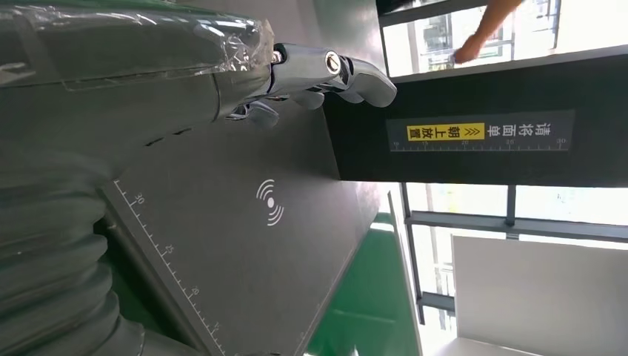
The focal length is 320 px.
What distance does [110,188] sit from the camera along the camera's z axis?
8.46 inches

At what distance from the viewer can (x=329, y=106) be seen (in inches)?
18.97
